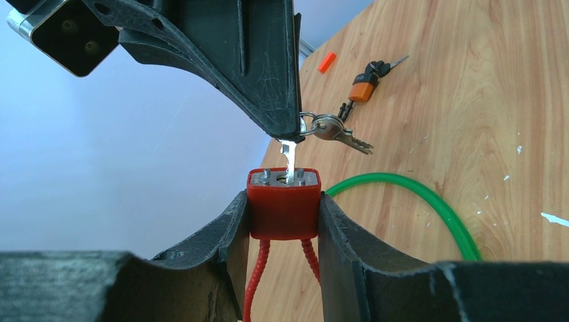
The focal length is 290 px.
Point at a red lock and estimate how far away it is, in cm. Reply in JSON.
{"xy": [283, 202], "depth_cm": 12.8}
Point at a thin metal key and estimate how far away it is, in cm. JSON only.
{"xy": [331, 130], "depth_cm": 13.5}
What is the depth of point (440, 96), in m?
0.336
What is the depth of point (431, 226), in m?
0.267
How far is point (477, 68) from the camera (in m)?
0.312
